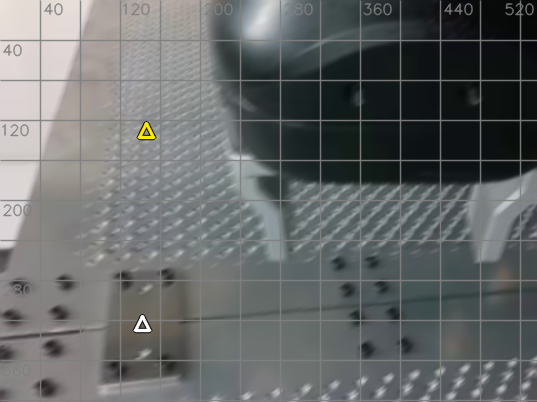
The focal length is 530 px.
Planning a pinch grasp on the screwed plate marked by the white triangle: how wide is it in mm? 49 mm
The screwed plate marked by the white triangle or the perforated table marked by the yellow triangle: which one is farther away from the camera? the perforated table
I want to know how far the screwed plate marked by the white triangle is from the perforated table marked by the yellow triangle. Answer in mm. 268 mm
